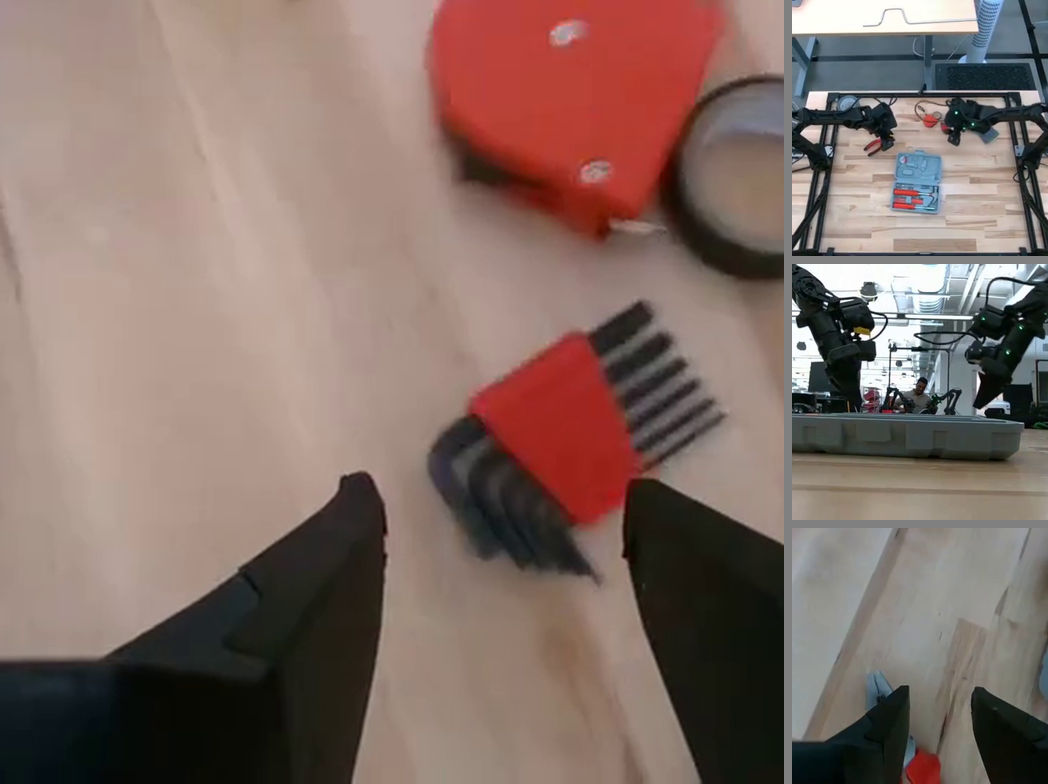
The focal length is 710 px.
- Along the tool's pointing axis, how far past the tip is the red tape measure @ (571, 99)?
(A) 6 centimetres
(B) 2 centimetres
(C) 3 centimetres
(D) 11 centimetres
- A
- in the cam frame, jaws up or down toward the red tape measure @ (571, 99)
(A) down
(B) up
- B
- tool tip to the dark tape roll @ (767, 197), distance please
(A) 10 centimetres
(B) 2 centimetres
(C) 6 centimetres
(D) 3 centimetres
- A
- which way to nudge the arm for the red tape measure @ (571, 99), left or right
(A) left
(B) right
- B
